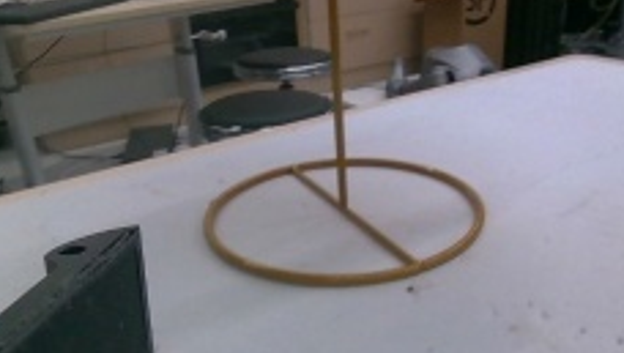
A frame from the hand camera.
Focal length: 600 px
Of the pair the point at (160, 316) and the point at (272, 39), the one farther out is the point at (272, 39).
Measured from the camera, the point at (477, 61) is 8 ft away.
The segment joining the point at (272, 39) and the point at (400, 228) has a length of 8 ft.
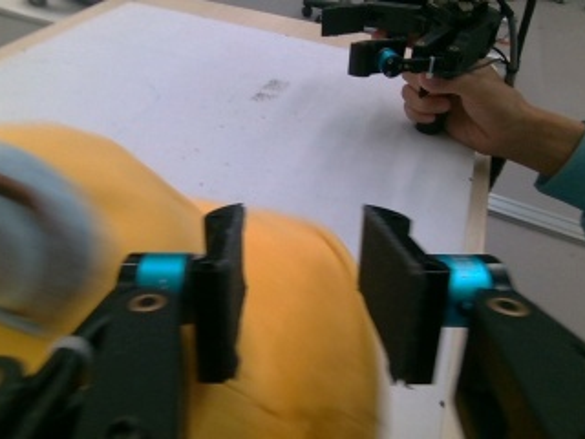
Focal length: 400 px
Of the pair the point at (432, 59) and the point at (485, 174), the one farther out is the point at (485, 174).
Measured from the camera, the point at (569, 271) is 4 ft away.
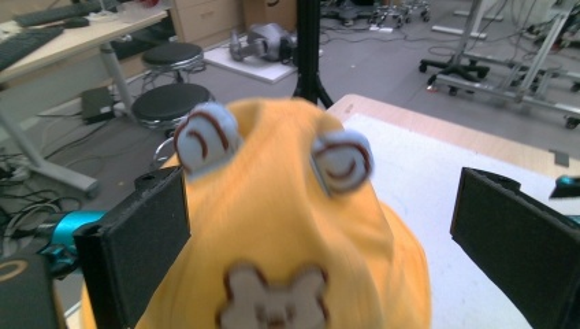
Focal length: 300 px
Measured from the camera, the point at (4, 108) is 4 ft away.
